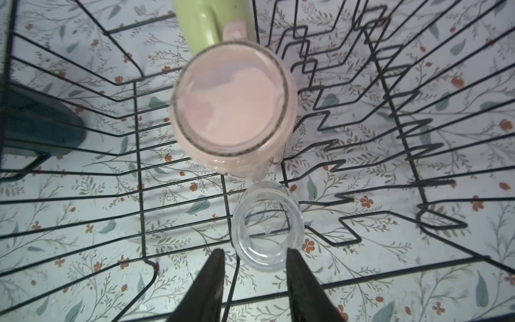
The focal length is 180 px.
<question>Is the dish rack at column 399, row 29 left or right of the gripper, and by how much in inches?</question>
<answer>8.6 right</answer>
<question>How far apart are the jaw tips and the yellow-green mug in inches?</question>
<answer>7.0</answer>
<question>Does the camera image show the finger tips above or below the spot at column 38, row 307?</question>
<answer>Above</answer>
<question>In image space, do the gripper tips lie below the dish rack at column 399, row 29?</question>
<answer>Yes</answer>
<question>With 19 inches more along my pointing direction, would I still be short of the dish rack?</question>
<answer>No</answer>
